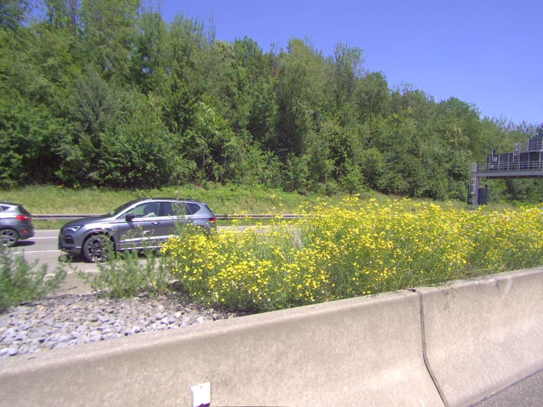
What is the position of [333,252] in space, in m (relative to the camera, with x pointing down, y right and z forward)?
(0.39, 0.51, 2.78)

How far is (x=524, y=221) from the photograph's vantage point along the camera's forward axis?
4852 mm

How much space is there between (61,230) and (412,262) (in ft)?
38.6

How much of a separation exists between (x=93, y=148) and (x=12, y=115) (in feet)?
17.9

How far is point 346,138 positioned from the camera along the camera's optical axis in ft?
152

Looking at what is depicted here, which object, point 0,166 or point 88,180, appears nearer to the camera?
point 0,166

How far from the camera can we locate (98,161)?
2538cm

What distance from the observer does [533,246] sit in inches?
154

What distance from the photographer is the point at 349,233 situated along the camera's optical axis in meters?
2.97

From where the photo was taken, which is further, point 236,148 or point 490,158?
point 490,158

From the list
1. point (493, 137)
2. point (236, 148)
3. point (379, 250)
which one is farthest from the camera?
point (493, 137)

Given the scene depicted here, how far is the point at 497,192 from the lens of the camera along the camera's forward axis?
70.3m

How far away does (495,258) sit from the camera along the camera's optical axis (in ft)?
11.8

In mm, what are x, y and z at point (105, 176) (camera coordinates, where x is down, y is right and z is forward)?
(-2035, -13115, 25683)

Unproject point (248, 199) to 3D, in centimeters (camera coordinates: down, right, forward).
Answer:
(-32, -206, 2961)

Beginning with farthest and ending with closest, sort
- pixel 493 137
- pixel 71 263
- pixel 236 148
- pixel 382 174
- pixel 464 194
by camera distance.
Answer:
pixel 493 137
pixel 464 194
pixel 382 174
pixel 236 148
pixel 71 263

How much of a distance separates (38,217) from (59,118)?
18.4 metres

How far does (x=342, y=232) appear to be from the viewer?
3.18 m

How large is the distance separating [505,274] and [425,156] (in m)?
54.9

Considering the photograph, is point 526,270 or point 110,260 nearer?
point 526,270

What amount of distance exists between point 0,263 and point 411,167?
51238 mm

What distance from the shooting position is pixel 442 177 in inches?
2231

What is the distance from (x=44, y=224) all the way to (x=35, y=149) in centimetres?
1569
